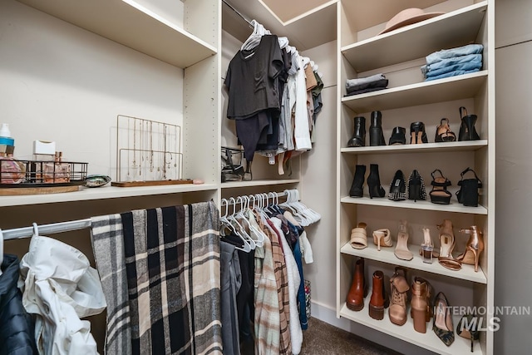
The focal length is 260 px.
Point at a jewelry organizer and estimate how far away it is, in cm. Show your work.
Location: (148, 153)
Edges: (116, 116), (177, 183)
Span in pixels = sqrt((177 - 116)^2 + (183 - 116)^2) = 91 px
Actual span: about 34.8 cm
Depth = focal length * actual span / span in pixels = 260 * 34.8 / 91 = 99.4 cm
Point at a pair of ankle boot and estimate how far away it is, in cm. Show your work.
Location: (362, 292)
Edges: (356, 262), (378, 319)
Span in pixels = sqrt((378 - 356)^2 + (319 - 262)^2) = 61 px
Actual span: about 28.7 cm
Depth = focal length * actual span / span in pixels = 260 * 28.7 / 61 = 122.3 cm
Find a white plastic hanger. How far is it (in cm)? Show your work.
Location: (231, 228)
Edges: (220, 200), (246, 252)
Span in pixels = sqrt((246 - 220)^2 + (252 - 200)^2) = 58 px
Actual span: about 22.3 cm
Depth = focal length * actual span / span in pixels = 260 * 22.3 / 58 = 100.0 cm
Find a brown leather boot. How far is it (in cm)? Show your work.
Location: (398, 297)
Edges: (397, 324), (400, 268)
Span in pixels = sqrt((400 - 397)^2 + (324 - 268)^2) = 56 px
Actual span: about 25.2 cm
Depth = focal length * actual span / span in pixels = 260 * 25.2 / 56 = 117.0 cm
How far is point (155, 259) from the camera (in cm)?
75.0
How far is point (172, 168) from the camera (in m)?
1.066
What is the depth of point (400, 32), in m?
1.038
